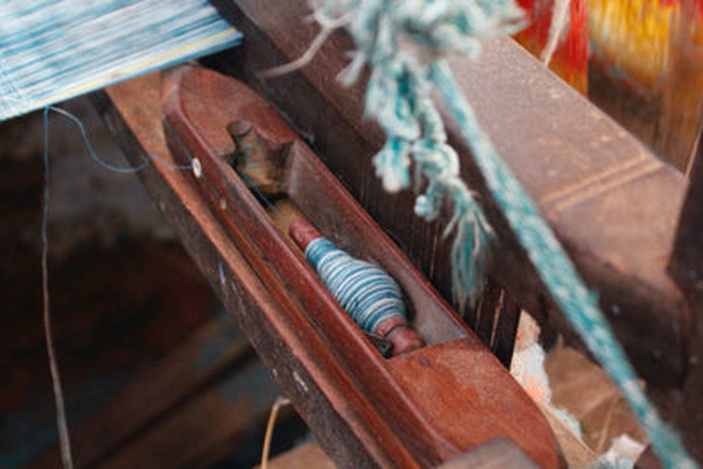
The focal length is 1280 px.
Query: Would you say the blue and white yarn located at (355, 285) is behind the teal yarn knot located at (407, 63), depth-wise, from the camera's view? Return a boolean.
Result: True
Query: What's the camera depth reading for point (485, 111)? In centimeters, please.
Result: 60 cm
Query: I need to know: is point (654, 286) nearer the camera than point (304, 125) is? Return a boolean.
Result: True
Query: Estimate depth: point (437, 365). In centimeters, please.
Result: 63 cm
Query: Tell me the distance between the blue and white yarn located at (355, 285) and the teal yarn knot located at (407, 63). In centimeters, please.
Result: 21 cm
